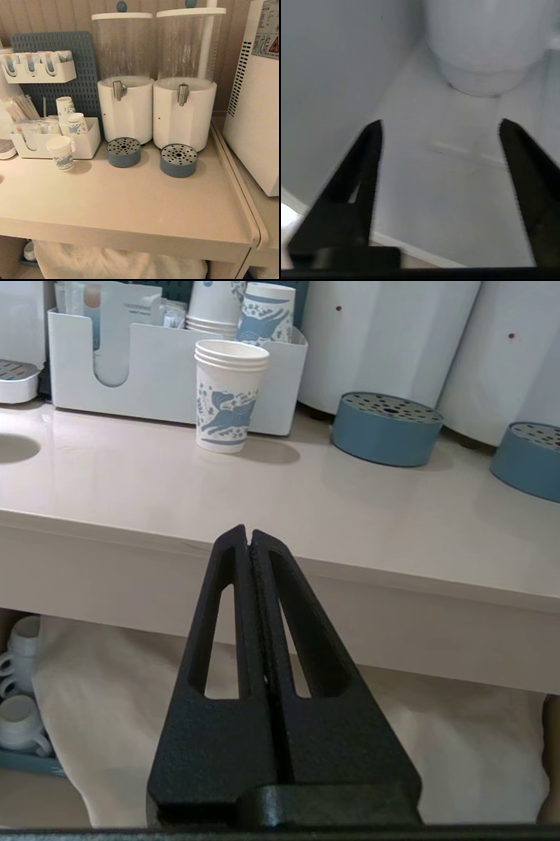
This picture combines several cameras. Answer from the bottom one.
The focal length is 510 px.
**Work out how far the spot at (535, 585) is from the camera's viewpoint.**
42.2 centimeters

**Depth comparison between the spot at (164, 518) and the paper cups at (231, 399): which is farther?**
the paper cups at (231, 399)

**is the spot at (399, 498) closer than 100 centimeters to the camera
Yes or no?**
yes

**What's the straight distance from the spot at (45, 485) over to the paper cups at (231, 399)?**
20.1 centimeters

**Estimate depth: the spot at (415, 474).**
58.4 centimeters

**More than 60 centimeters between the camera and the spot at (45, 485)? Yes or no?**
no

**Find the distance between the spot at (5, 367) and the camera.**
57.0 centimeters

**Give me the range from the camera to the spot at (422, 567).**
41.3 centimeters

